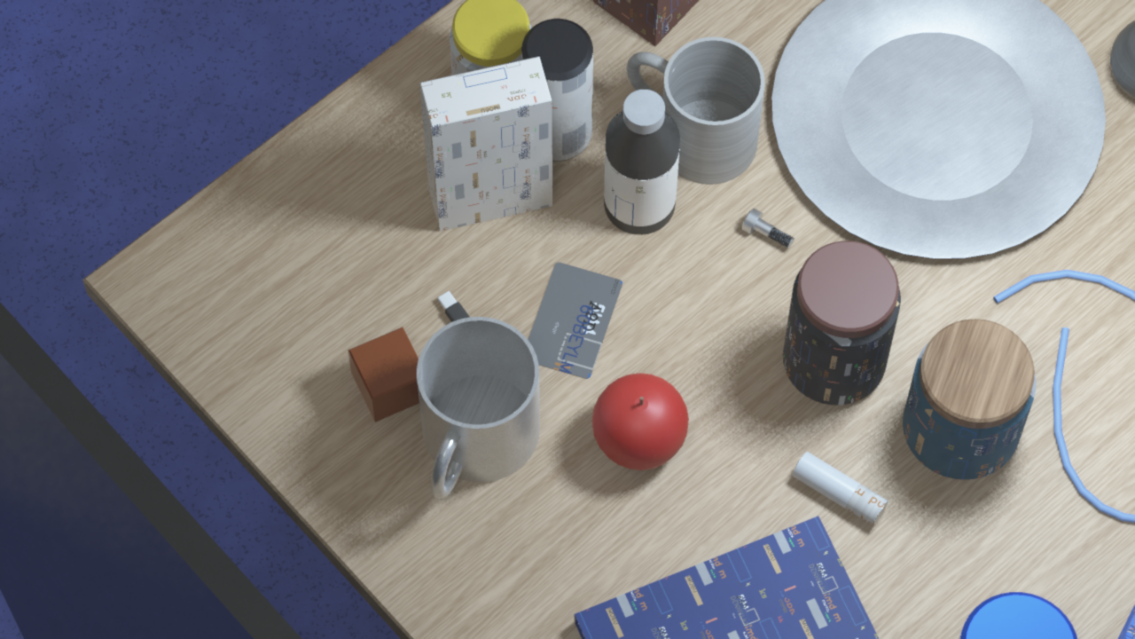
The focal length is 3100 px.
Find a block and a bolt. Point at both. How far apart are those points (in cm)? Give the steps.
Block: pixel (386, 374), depth ≈ 226.9 cm
Bolt: pixel (765, 228), depth ≈ 235.3 cm
Difference in the image plane ≈ 30.4 cm
Depth difference = 235.3 - 226.9 = 8.4 cm
Total distance = √(difference in the image plane² + depth difference²) = √(30.4² + 8.4²) = 31.5 cm
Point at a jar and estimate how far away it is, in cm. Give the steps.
Location: (841, 323)
Edge pixels: (789, 314), (894, 331)
Span in the image = √((894 - 789)² + (331 - 314)²) = 106 px
Actual span ≈ 7.6 cm
Distance = focal length × actual span / span in the image = 3100 × 7.6 / 106 = 222.3 cm
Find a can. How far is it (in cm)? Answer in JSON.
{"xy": [565, 81], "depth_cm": 227.6}
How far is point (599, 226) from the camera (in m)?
2.369
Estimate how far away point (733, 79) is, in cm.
237.3
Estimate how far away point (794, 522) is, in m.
2.267
